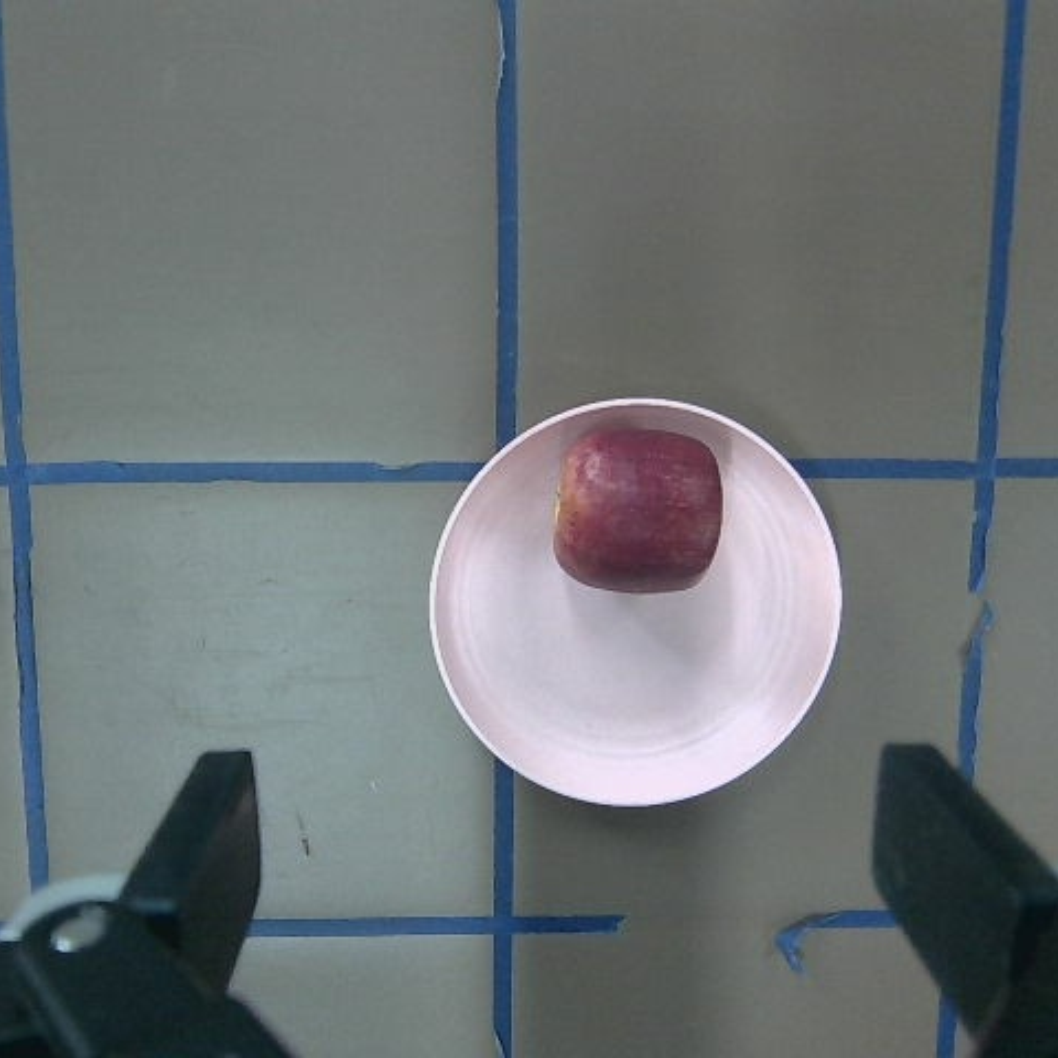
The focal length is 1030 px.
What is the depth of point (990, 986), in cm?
10.9
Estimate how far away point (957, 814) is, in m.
0.121
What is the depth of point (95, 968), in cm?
9.4
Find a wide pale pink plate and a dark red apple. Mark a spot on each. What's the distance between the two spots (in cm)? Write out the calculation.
Wide pale pink plate: pixel (629, 706), depth ≈ 52.1 cm
Dark red apple: pixel (642, 510), depth ≈ 43.2 cm
Offset in the image plane ≈ 9.8 cm
Depth offset = 52.1 − 43.2 = 8.9 cm
Distance = √(offset in the image plane² + depth offset²) = √(9.8² + 8.9²) = 13.2 cm
